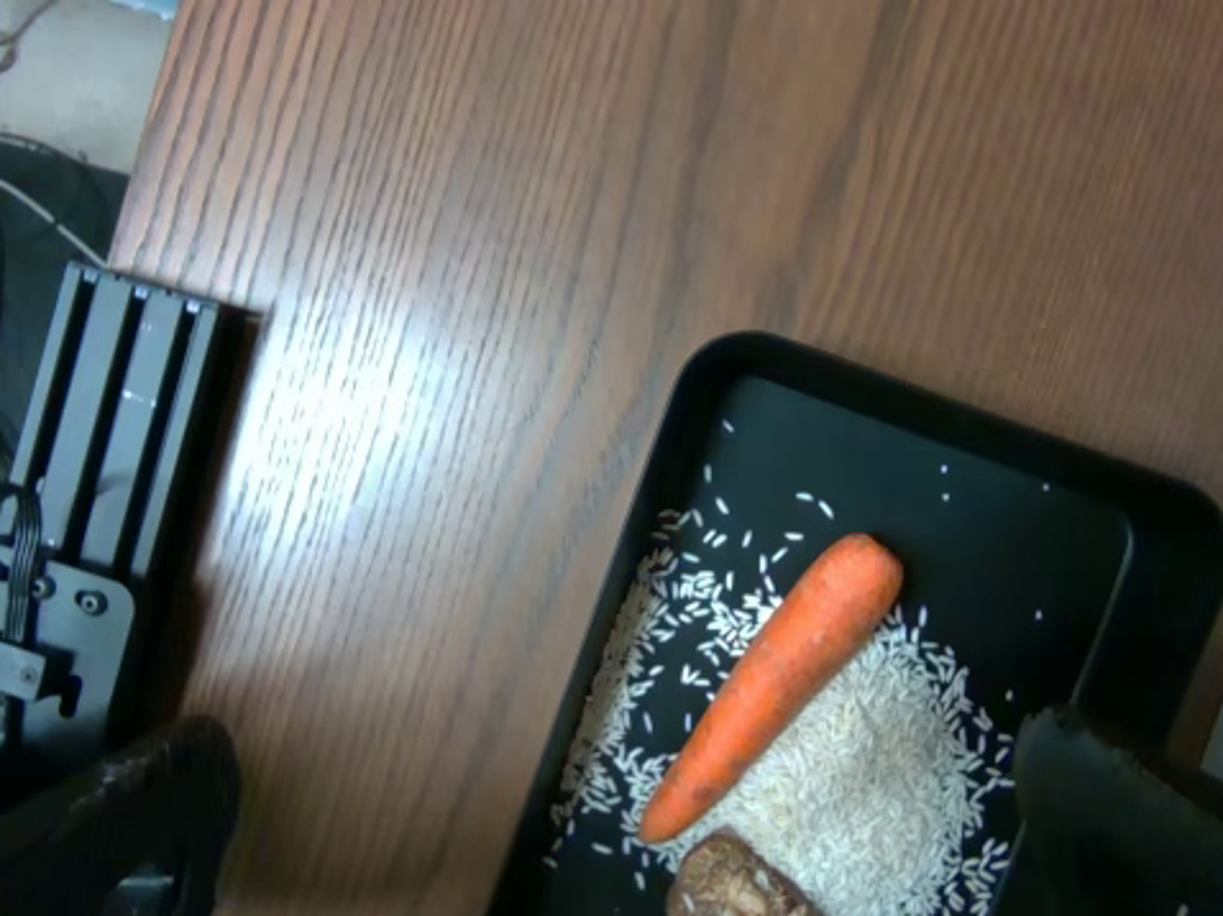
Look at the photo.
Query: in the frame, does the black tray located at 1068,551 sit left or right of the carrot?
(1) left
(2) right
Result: 2
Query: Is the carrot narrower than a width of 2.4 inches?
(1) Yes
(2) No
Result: 1
